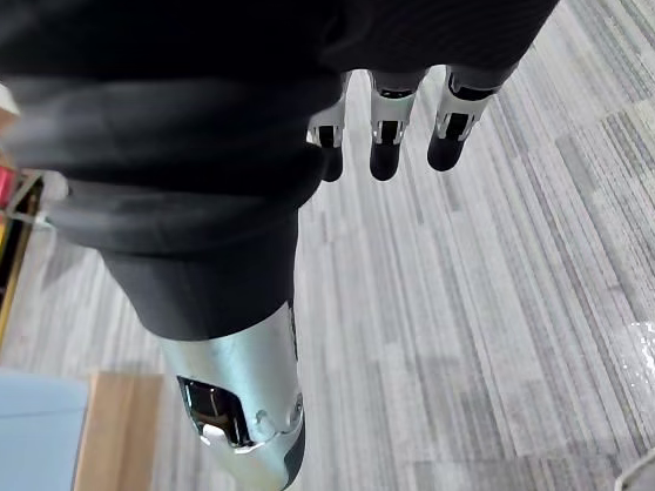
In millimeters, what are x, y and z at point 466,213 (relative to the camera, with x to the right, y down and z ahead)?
(265, -61, 678)

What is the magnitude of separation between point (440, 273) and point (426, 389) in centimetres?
21.1

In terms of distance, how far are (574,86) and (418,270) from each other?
424 millimetres

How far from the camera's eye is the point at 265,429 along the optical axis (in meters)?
0.07

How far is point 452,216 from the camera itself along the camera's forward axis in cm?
69.1

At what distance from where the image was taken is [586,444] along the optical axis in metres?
0.47

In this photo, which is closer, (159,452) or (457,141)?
(457,141)

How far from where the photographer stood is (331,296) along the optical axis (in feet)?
2.67

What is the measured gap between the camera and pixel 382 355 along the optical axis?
691 millimetres

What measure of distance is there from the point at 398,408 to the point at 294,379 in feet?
2.08

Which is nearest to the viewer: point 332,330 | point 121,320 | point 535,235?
point 535,235

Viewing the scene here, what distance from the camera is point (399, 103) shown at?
0.15 meters

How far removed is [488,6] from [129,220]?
0.07 metres

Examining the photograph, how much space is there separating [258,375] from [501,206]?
26.24 inches

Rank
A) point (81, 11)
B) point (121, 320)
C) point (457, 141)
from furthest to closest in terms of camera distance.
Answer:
point (121, 320) > point (457, 141) > point (81, 11)

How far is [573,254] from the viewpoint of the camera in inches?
21.70

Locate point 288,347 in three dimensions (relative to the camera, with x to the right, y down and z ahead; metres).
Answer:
(-0.008, 0.021, 0.073)

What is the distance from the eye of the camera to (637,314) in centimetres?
48.4

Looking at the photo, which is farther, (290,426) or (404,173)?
(404,173)

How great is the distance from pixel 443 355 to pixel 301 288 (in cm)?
38.2

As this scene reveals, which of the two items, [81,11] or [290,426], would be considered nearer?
[81,11]

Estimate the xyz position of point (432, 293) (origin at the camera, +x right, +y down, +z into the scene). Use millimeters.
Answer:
(198, 90, 666)

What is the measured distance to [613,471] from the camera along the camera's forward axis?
0.45 meters
